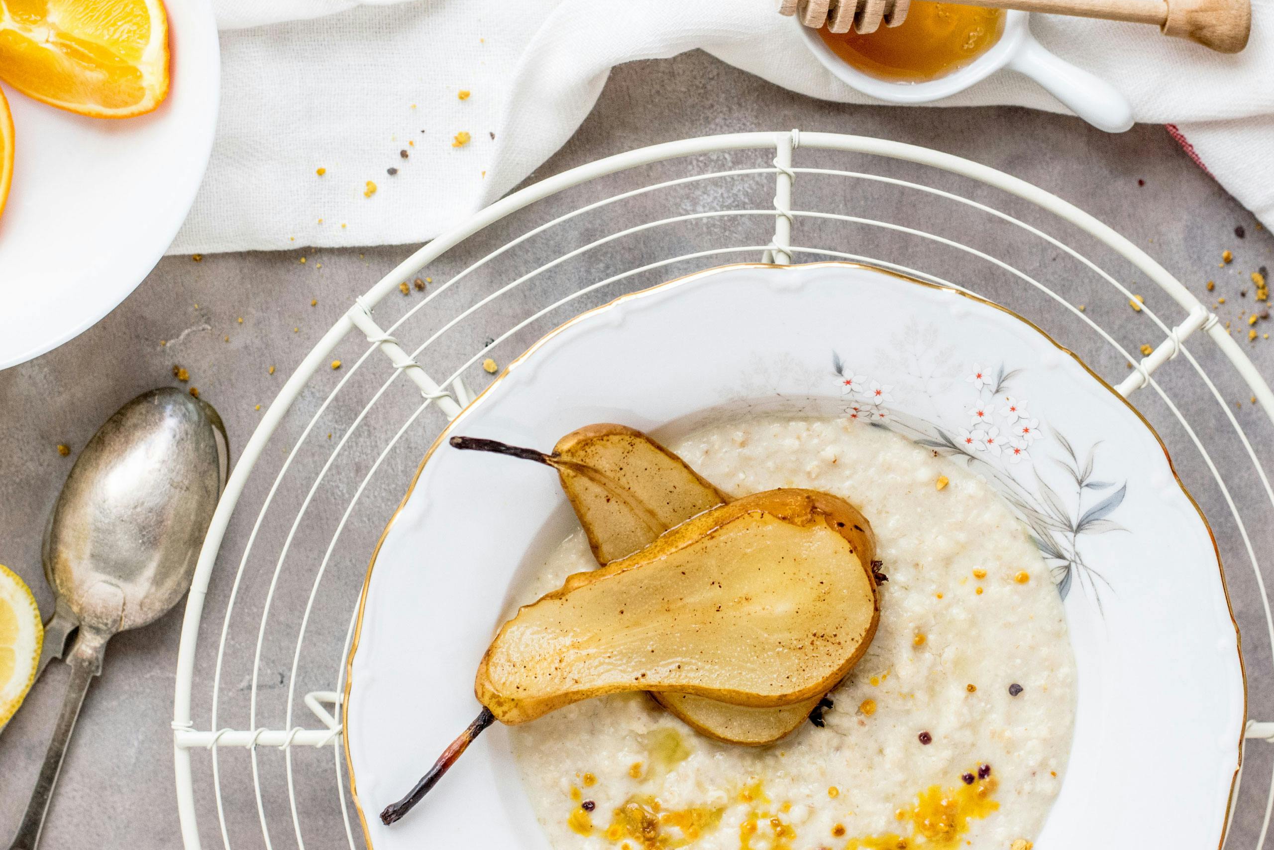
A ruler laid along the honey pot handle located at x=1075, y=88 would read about 3.8 cm.
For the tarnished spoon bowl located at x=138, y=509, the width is 4.2 cm.
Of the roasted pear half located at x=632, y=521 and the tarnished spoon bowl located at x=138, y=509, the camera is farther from the tarnished spoon bowl.
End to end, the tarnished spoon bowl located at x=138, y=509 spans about 7.1 cm.
